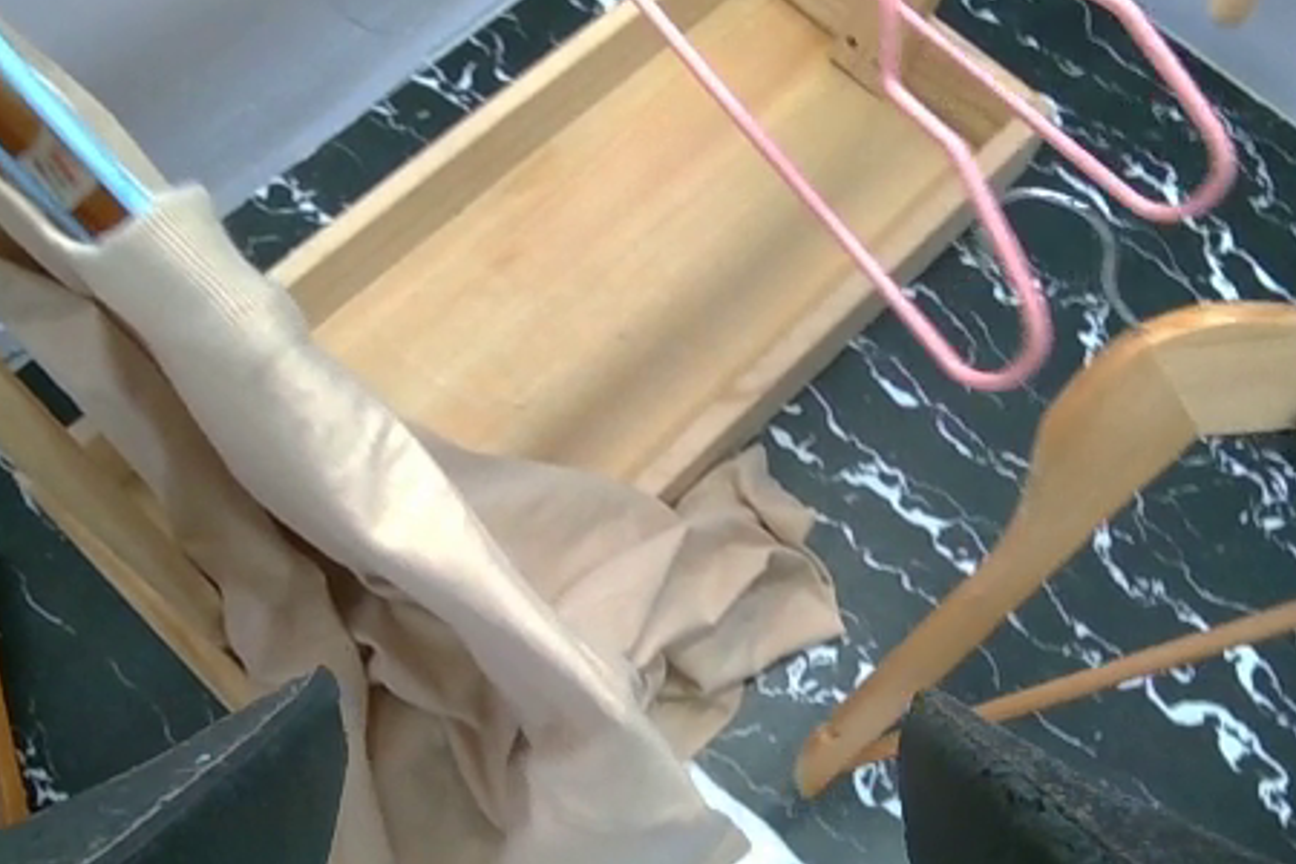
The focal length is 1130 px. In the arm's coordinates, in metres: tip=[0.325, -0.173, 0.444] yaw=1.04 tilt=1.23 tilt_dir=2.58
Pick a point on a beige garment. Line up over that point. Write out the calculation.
Beige garment: pixel (537, 632)
Spot straight below the gripper: (581, 813)
Offset right in the picture ≈ -0.010 m
Offset up in the picture ≈ 0.028 m
Picture right, in the arm's axes = (cos(yaw), sin(yaw)) = (cos(1.04), sin(1.04)) = (0.506, 0.862)
Picture up, in the arm's axes = (-sin(yaw), cos(yaw)) = (-0.862, 0.506)
Move = offset right × picture right + offset up × picture up = -0.010 × (0.506, 0.862) + 0.028 × (-0.862, 0.506) = (-0.029, 0.006) m
Target = tip + move = (0.325, -0.173) + (-0.029, 0.006) = (0.296, -0.167) m
Distance to move = √((-0.029)² + 0.006²) = 0.030 m
Lined up to begin with (within 0.02 m)? 0.030 ≥ 0.02, so no
